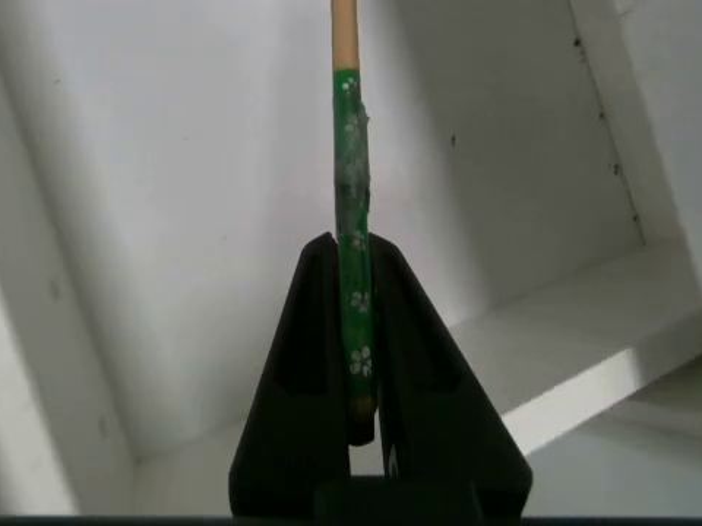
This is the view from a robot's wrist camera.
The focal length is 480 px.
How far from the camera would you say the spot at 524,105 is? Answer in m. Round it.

0.34m

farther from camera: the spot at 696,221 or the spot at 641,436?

The spot at 641,436

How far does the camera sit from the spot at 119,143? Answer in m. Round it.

0.26m

